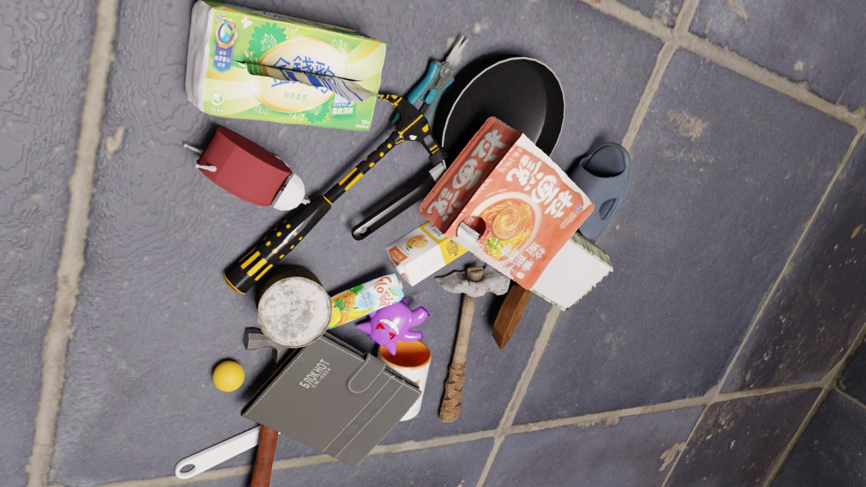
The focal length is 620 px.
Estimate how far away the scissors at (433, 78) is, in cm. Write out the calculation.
Edges: (467, 37), (417, 108)
True span parallel to the image plane ≈ 11.3 cm
Span in the image = sqrt((467 - 417)^2 + (108 - 37)^2) = 87 px
Depth = focal length * true span / span in the image = 620 * 11.3 / 87 = 80.5 cm
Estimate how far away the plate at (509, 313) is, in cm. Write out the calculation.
Edges: (529, 290), (499, 348)
True span parallel to the image plane ≈ 10.9 cm
Span in the image = sqrt((529 - 499)^2 + (348 - 290)^2) = 65 px
Depth = focal length * true span / span in the image = 620 * 10.9 / 65 = 104.0 cm
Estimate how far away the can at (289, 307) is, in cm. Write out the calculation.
Edges: (293, 265), (293, 348)
True span parallel to the image plane ≈ 10.6 cm
Span in the image = 348 - 265 = 83 px
Depth = focal length * true span / span in the image = 620 * 10.6 / 83 = 79.2 cm
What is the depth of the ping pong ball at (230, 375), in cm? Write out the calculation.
Edges: (228, 359), (228, 392)
True span parallel to the image plane ≈ 4.4 cm
Span in the image = 392 - 359 = 33 px
Depth = focal length * true span / span in the image = 620 * 4.4 / 33 = 82.7 cm
